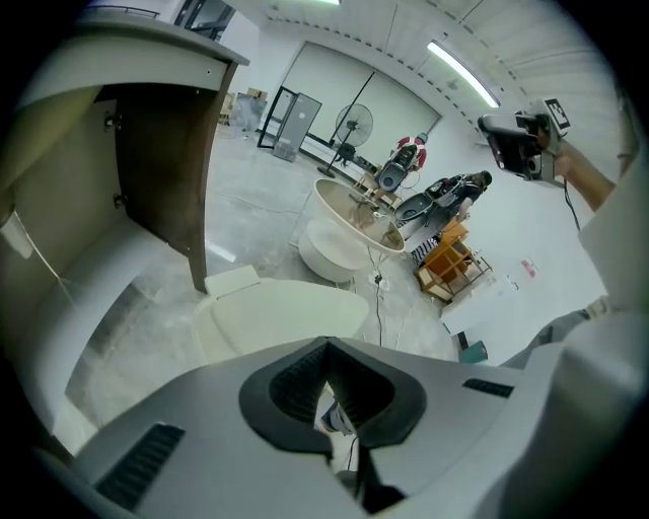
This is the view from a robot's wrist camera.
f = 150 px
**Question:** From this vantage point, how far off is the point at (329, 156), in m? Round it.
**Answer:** 3.21 metres.

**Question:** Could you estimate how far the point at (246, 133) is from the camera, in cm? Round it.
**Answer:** The depth is 245 centimetres.

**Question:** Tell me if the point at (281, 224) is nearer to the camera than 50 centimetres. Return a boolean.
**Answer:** False

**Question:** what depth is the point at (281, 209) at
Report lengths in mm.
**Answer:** Somewhere near 1238 millimetres.

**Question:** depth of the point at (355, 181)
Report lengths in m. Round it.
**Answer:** That's 3.47 metres.

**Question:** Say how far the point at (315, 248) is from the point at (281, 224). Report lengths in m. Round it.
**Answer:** Straight line: 0.46 metres.

